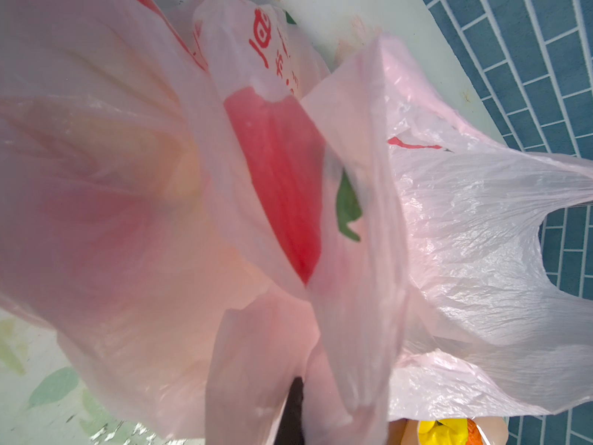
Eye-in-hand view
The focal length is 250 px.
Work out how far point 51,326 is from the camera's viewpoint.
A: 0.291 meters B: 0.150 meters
B: 0.150 meters
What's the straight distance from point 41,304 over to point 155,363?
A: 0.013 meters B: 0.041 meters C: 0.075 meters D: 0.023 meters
C: 0.075 meters
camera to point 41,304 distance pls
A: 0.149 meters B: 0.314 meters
A: 0.149 meters
